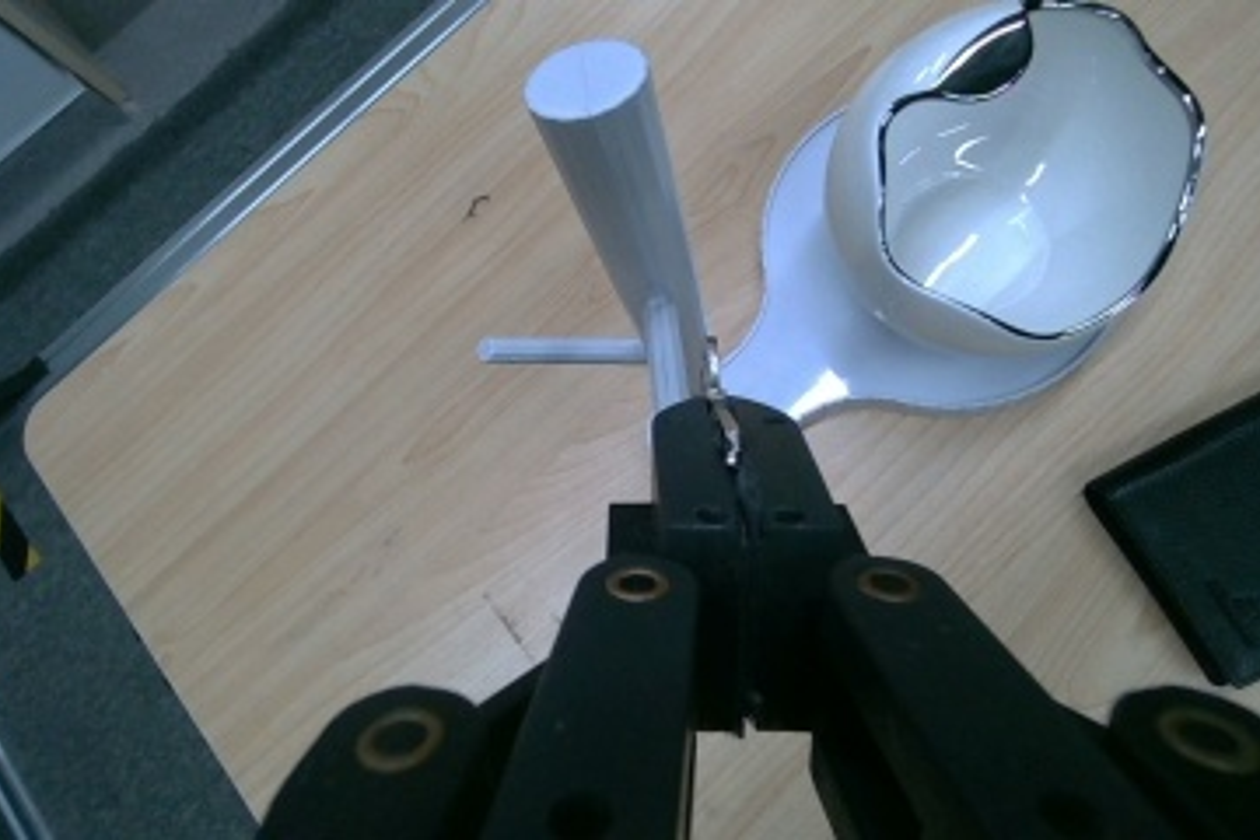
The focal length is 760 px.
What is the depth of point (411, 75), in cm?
43.4
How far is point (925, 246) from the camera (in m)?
0.352
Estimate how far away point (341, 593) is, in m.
0.367
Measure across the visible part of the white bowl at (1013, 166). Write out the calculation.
True size ≈ 13.4 cm
Edge pixels: (827, 178), (1195, 178)
Apparent size = 1195 - 827 = 368 px
